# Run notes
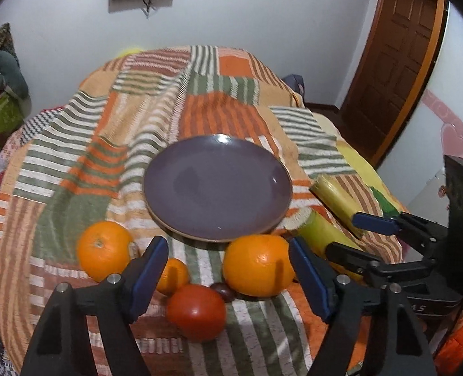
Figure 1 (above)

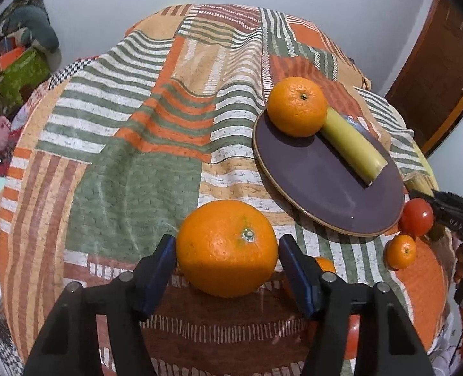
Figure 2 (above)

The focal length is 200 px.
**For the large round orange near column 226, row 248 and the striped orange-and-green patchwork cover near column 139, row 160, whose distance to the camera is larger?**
The striped orange-and-green patchwork cover.

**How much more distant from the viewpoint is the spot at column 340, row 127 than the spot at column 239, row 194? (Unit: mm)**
36 millimeters.

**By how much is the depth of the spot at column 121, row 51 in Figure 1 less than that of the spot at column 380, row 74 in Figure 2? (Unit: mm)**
464 millimeters.

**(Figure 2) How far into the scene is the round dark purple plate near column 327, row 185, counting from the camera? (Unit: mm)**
178 millimeters.

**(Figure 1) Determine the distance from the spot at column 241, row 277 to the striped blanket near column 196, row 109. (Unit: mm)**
334 millimeters.

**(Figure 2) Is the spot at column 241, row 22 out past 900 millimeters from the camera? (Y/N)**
N.

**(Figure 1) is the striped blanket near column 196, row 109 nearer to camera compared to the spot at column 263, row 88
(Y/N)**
Y.

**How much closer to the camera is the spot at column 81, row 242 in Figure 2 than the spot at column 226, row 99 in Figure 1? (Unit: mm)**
323 millimeters.

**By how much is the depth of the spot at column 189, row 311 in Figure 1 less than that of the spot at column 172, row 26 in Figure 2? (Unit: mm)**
183 millimeters.

